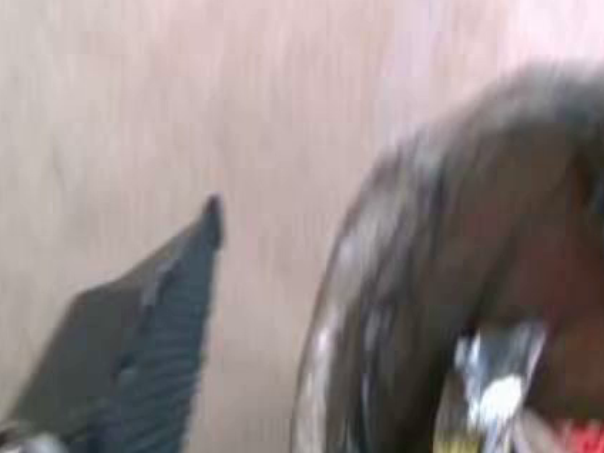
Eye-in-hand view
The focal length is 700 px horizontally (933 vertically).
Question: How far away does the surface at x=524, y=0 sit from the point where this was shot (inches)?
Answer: ~21.0 inches

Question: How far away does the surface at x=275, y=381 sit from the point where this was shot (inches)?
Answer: ~16.0 inches

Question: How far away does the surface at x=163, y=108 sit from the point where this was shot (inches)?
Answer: ~19.7 inches

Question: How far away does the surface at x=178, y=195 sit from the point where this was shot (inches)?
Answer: ~18.3 inches

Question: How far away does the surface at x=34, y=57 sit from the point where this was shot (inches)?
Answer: ~20.9 inches

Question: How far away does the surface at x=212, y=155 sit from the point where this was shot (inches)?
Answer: ~18.8 inches

